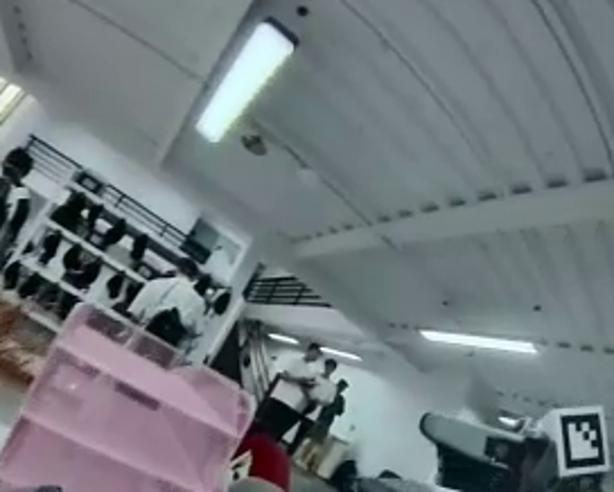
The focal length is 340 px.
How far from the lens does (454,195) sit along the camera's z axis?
247.7cm

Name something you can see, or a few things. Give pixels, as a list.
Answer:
- pink desk organizer (132,461)

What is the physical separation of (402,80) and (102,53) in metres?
2.378

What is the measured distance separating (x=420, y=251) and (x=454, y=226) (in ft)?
2.305

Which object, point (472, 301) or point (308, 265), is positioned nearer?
point (472, 301)

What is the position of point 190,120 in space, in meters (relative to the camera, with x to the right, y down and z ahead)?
(-0.998, -1.175, 3.002)

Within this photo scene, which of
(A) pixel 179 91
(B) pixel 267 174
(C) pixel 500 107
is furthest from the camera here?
(B) pixel 267 174

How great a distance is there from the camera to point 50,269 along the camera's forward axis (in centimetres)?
240.7

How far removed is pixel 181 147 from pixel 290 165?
48.98 inches

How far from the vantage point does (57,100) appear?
3055mm

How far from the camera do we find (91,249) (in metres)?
2.619

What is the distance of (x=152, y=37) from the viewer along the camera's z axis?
2228 mm

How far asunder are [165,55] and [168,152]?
4.384 ft

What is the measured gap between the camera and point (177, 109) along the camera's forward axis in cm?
277.9

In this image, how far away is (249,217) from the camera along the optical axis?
4.063 metres

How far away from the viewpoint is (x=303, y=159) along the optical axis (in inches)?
113.93

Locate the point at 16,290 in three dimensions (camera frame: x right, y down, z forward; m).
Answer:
(-2.376, 0.257, 2.172)

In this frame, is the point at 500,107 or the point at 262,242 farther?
the point at 262,242
